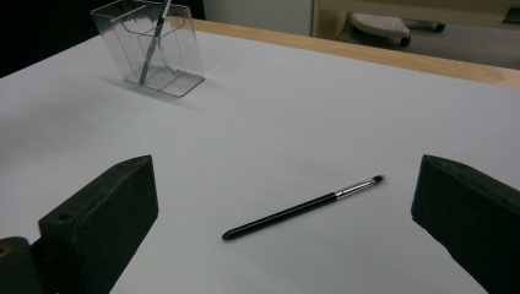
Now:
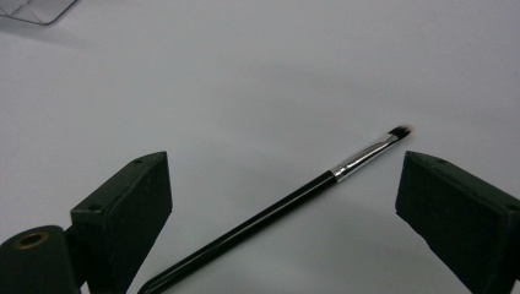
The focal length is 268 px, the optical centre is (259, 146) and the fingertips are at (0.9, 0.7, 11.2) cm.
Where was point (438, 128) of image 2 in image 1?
[402, 179]
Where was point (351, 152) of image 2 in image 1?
[347, 184]
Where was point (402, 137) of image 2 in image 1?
[378, 181]
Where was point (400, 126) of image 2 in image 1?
[378, 175]
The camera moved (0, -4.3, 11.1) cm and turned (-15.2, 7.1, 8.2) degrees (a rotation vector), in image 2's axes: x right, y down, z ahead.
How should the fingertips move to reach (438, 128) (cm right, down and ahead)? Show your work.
In image 1: (402, 179)
Lens distortion: small
Corrected for the turn = (402, 179) rotated by (15.2, -7.1, -8.2) degrees = (361, 90)
Parallax in x = 361 − 438 = -77 px
Pixels from centre = 361 − 259 = 102 px
Depth = (focal length × move right − pixels from centre × move ahead) / parallax = (268 × 0 − 102 × 11.1) / (-77) = (0 − 1132.2) / (-77) = -1132.2 / (-77) = 14.7 cm
Right of the camera = (x − centre x) × depth / focal length = (438 − 259) × 14.7 / 268 = 9.8 cm
Down from the camera = (y − centre y) × depth / focal length = (128 − 146) × 14.7 / 268 = -1.0 cm
Offset = (right, down, depth) − fingertips = (9.8, -1.0, 14.7) − (0.9, 0.7, 11.2) = (8.9, -1.7, 3.5) cm
Between the fingers? no
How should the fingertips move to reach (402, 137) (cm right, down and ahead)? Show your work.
In image 1: (378, 181)
Lens distortion: small
Corrected for the turn = (378, 181) rotated by (15.2, -7.1, -8.2) degrees = (339, 95)
Parallax in x = 339 − 402 = -63 px
Pixels from centre = 339 − 259 = 80 px
Depth = (focal length × move right − pixels from centre × move ahead) / parallax = (268 × 0 − 80 × 11.1) / (-63) = (0 − 888) / (-63) = -888 / (-63) = 14.1 cm
Right of the camera = (x − centre x) × depth / focal length = (402 − 259) × 14.1 / 268 = 7.5 cm
Down from the camera = (y − centre y) × depth / focal length = (137 − 146) × 14.1 / 268 = -0.5 cm
Offset = (right, down, depth) − fingertips = (7.5, -0.5, 14.1) − (0.9, 0.7, 11.2) = (6.6, -1.2, 2.9) cm
Between the fingers? no
